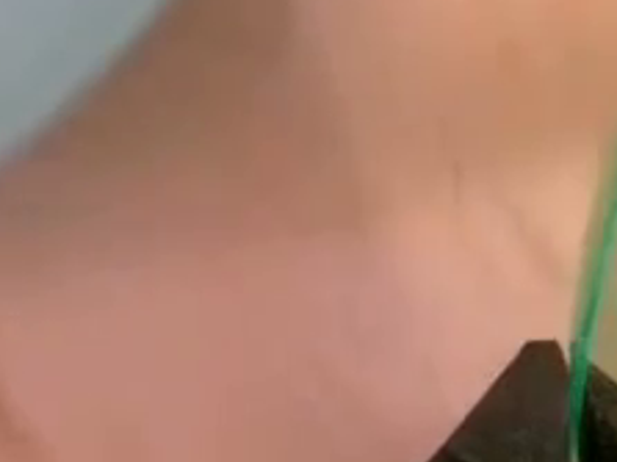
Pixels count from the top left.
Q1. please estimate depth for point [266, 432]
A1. 160 mm, roughly.

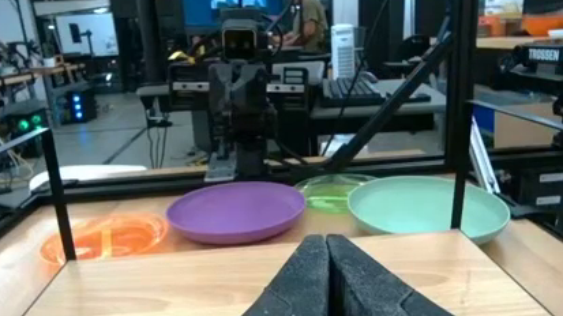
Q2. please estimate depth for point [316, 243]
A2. 101 mm, roughly.

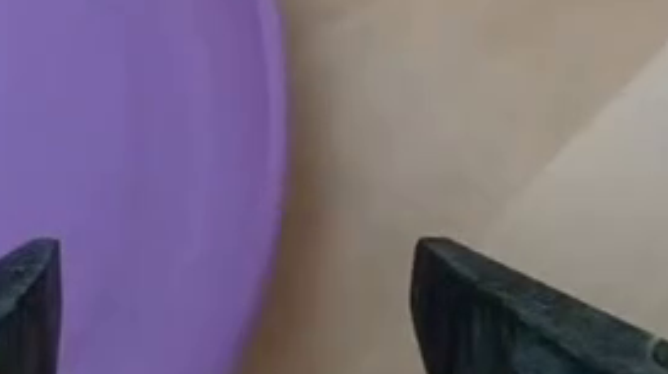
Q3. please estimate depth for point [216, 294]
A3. 137 mm, roughly.

